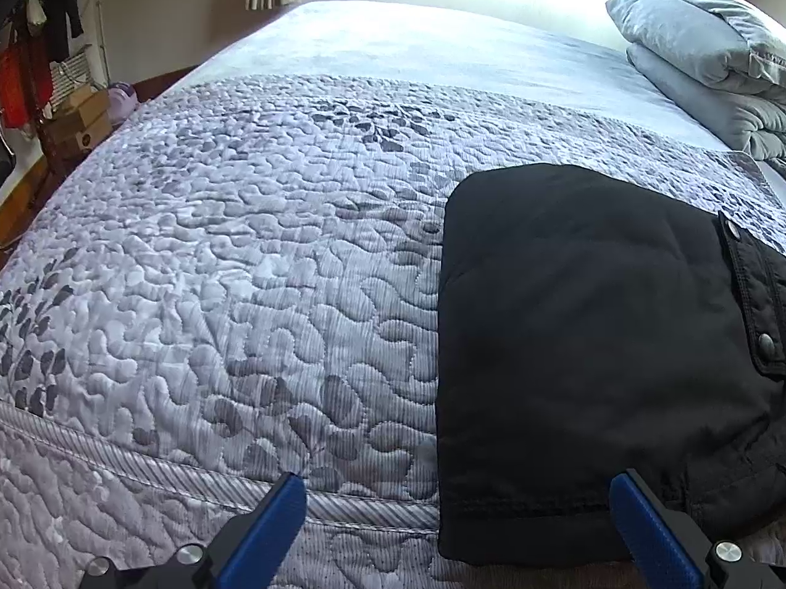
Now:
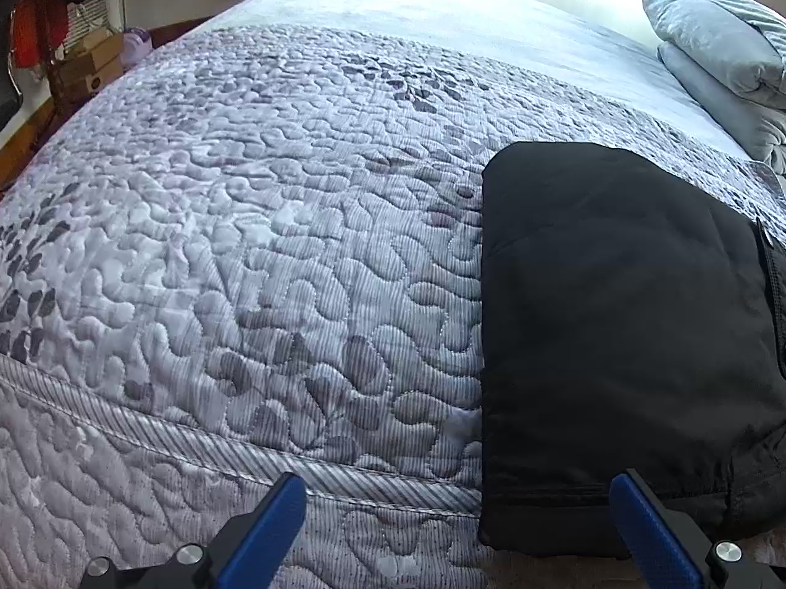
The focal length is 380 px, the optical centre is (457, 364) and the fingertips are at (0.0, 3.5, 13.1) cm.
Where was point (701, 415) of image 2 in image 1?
[645, 424]
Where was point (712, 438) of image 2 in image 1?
[658, 445]
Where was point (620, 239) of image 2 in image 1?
[561, 257]
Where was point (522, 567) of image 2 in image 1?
[503, 579]
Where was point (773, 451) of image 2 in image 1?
[746, 452]
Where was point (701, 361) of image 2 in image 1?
[651, 368]
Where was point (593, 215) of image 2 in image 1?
[534, 238]
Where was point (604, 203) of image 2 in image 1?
[546, 224]
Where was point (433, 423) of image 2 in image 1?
[406, 450]
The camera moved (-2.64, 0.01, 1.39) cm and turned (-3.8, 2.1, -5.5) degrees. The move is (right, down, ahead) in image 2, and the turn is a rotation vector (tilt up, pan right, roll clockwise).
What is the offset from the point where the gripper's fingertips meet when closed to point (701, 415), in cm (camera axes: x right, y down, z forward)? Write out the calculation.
Match in image 1: (645, 424)
Lens distortion: too large to triangulate
Depth: about 14.4 cm
Right of the camera: about 10.9 cm
Down from the camera: about 2.3 cm
Offset = (right, down, depth) - fingertips = (10.9, 2.3, 14.4) - (0.0, 3.5, 13.1) = (10.9, -1.2, 1.3) cm
Between the fingers? no
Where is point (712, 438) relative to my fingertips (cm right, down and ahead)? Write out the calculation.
Match in image 1: (658, 445)
Lens distortion: too large to triangulate
Depth: about 14.1 cm
Right of the camera: about 11.5 cm
Down from the camera: about 3.3 cm
Offset = (right, down, depth) - fingertips = (11.5, 3.3, 14.1) - (0.0, 3.5, 13.1) = (11.5, -0.2, 1.0) cm
Between the fingers? no
